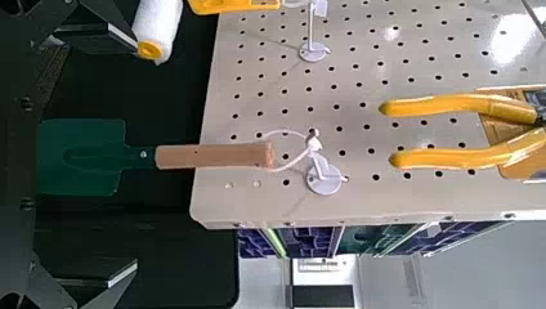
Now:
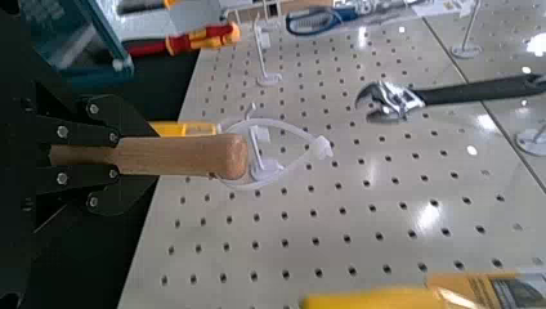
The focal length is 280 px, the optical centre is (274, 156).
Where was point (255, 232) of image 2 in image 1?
[309, 100]
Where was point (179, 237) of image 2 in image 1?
[241, 106]
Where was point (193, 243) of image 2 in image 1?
[255, 111]
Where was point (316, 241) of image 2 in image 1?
[363, 104]
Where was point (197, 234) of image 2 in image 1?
[257, 103]
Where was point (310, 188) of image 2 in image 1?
[355, 66]
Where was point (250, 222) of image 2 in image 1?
[303, 93]
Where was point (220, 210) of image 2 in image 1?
[275, 85]
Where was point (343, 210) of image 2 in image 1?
[385, 81]
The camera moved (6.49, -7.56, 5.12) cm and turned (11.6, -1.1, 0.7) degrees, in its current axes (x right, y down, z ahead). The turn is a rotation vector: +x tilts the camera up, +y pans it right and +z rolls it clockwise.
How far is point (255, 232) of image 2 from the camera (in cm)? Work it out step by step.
Match in image 1: (309, 100)
Lens distortion: small
Without the rotation = (309, 100) rotated by (-11.6, 1.1, -0.7) degrees = (313, 157)
Parallax in y = 157 - 232 = -75 px
Pixels from centre = 157 - 156 = 1 px
Depth = (focal length · move down - pixels from centre · move ahead) / parallax = (280 · (-7.56) - 1 · 5.12) / (-75) = (-2116.8 - 5.12) / (-75) = -2121.92 / (-75) = 28.3 cm
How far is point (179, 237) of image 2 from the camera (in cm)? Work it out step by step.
Match in image 1: (241, 106)
Lens distortion: small
Without the rotation = (241, 106) rotated by (-11.6, 1.1, -0.7) degrees = (247, 164)
Parallax in y = 164 - 237 = -73 px
Pixels from centre = 164 - 156 = 8 px
Depth = (focal length · move down - pixels from centre · move ahead) / parallax = (280 · (-7.56) - 8 · 5.12) / (-73) = (-2116.8 - 40.96) / (-73) = -2157.76 / (-73) = 29.6 cm
